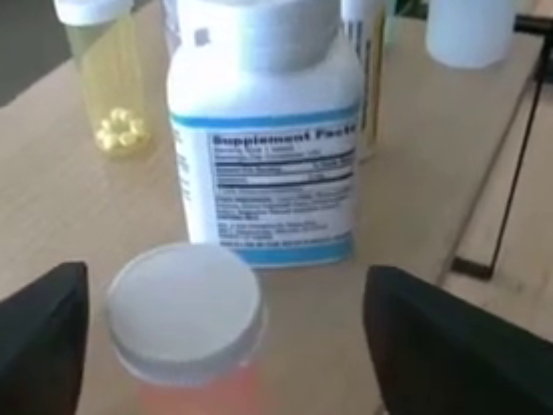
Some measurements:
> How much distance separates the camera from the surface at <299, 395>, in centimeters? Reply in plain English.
The surface at <299, 395> appears at a camera distance of 16.0 centimeters.
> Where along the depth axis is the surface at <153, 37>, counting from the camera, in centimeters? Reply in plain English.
The distance between the lens and the surface at <153, 37> is 31.8 centimeters.
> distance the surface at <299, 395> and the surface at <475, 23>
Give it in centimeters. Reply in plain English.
Taking depth into account, the surface at <299, 395> and the surface at <475, 23> are 17.5 centimeters apart.
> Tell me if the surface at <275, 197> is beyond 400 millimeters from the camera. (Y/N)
N
